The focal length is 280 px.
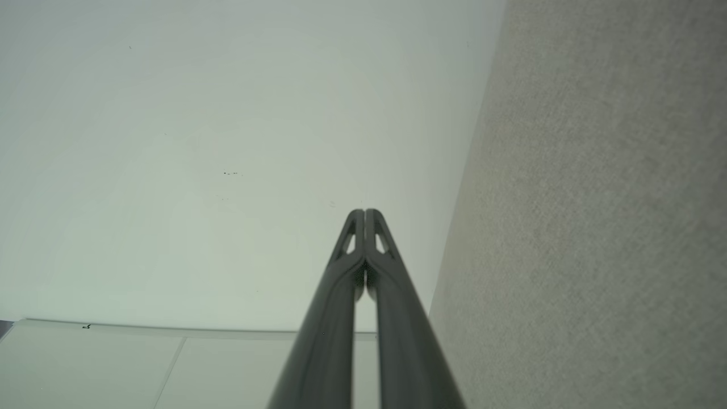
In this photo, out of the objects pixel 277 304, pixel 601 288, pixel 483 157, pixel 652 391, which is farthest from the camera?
pixel 277 304

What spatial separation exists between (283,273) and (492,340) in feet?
1.885

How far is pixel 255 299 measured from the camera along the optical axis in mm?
788

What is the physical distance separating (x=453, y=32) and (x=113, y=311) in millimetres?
1156

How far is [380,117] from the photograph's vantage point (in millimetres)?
566

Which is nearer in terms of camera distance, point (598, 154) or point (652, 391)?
point (652, 391)

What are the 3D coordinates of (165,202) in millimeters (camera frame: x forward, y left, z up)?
(635, 455, -1)

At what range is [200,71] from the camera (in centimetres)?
51.2

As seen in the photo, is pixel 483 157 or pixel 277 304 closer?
pixel 483 157

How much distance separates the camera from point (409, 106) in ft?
1.831

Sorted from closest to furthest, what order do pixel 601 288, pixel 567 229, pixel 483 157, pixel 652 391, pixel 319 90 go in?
1. pixel 652 391
2. pixel 601 288
3. pixel 567 229
4. pixel 483 157
5. pixel 319 90

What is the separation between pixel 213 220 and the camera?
0.659 metres

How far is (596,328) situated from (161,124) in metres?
0.710

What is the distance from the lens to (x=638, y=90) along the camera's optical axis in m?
0.132

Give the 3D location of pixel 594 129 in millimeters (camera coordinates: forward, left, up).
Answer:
(160, -138, 43)

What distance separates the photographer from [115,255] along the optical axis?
2.314 feet

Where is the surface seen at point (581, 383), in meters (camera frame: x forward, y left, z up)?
(0.164, -0.136, -0.112)

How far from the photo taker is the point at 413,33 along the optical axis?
1.616ft

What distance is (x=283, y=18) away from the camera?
484 millimetres

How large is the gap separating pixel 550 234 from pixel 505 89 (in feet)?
0.491

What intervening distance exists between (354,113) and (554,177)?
43.0 cm

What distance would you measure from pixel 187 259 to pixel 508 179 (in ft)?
2.515

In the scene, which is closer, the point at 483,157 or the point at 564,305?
the point at 564,305
